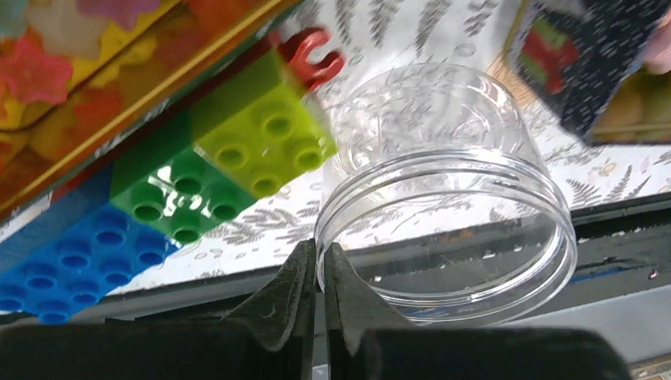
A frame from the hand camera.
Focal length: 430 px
[INFO] real distance the spot at (290, 162) to the spot at (35, 111) (cm): 8.6
[INFO] sensor-to-spot at (609, 53) distance (cm): 13.0
[INFO] distance between the spot at (225, 14) and the spot at (609, 53) (cm): 11.5
[INFO] lens-to-spot at (290, 162) distance (cm): 12.9
[INFO] the spot at (96, 109) depth (from camera) (cm): 12.8
[INFO] the spot at (253, 55) range from camera (cm): 12.3
[INFO] the spot at (225, 14) z-depth (cm): 12.3
